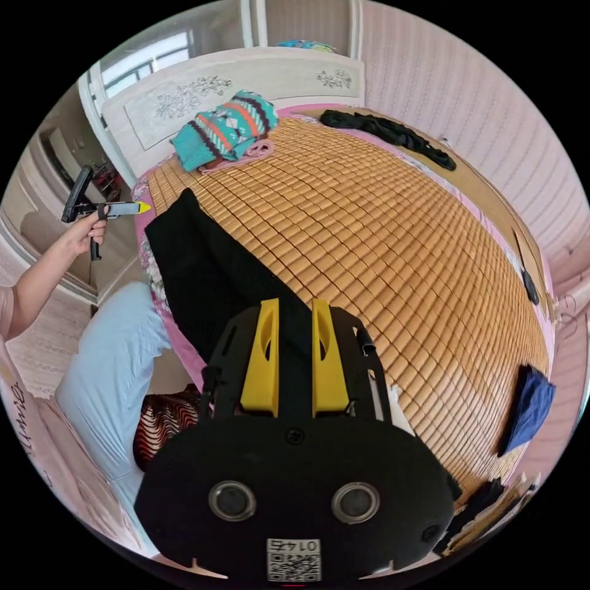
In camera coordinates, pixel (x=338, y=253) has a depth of 33.7 cm.
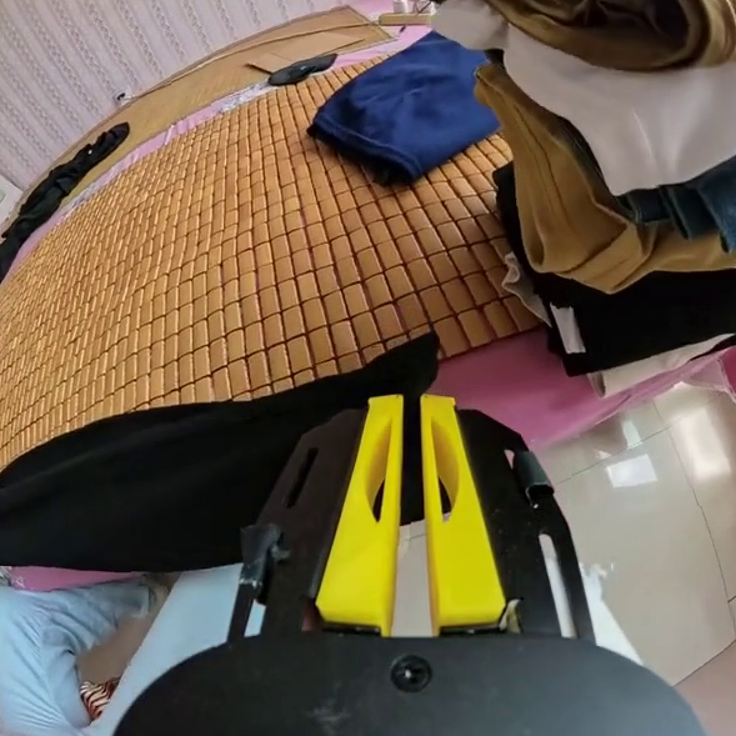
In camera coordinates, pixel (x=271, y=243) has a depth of 46.1 cm.
